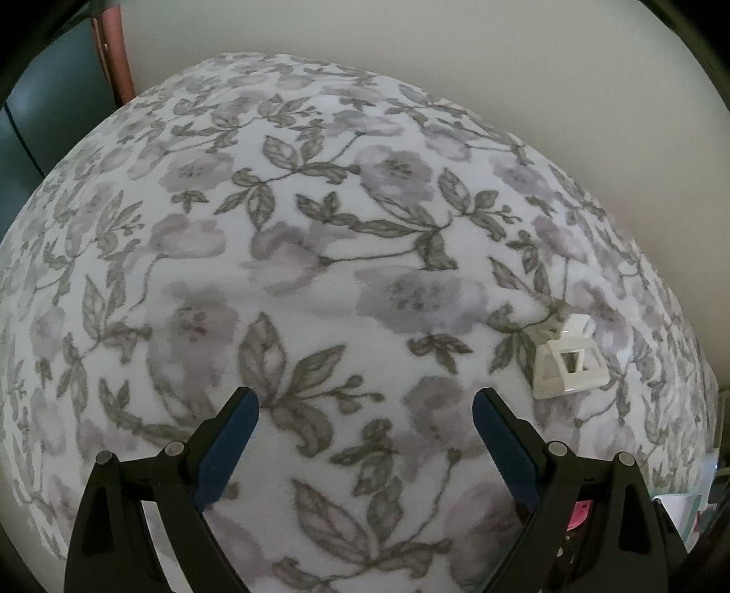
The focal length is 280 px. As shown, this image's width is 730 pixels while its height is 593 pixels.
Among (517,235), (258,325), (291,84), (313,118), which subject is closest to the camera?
(258,325)

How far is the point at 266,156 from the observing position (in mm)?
195

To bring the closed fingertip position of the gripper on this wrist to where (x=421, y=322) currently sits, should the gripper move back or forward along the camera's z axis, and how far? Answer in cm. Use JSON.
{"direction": "forward", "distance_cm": 2.5}

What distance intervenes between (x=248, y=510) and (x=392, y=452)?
82 mm

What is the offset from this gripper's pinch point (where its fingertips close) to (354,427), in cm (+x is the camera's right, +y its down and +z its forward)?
(-0.5, 2.2, 0.1)

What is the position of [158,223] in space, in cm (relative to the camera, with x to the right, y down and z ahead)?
(-15.4, -6.7, 16.1)

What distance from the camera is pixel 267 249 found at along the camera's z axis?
16.2 cm

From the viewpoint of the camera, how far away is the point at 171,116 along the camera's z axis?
21.9 centimetres

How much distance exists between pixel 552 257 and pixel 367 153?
176 mm

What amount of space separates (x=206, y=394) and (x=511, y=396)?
17.2 centimetres

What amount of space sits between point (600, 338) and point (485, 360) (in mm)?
114

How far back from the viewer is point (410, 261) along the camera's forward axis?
170 mm

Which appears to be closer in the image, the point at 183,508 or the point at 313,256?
the point at 183,508

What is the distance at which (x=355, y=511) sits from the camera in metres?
0.115

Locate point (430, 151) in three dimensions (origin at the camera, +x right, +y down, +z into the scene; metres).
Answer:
(0.060, -0.147, 0.219)

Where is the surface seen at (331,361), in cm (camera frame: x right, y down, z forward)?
(-1.7, 2.5, 14.2)

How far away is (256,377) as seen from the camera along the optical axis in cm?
13.4

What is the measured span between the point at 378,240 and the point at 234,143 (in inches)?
6.58

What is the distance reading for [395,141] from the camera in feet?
0.717

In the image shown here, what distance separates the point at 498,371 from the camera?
0.150 m

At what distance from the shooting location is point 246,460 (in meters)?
0.118

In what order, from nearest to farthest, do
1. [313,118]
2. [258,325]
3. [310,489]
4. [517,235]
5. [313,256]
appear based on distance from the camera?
1. [310,489]
2. [258,325]
3. [313,256]
4. [517,235]
5. [313,118]

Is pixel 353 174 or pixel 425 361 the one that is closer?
pixel 425 361

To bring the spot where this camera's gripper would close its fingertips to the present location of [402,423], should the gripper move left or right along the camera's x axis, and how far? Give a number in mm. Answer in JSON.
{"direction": "right", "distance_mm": 20}

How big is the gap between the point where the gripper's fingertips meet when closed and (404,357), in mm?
30

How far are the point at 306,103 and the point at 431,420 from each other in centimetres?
31.3
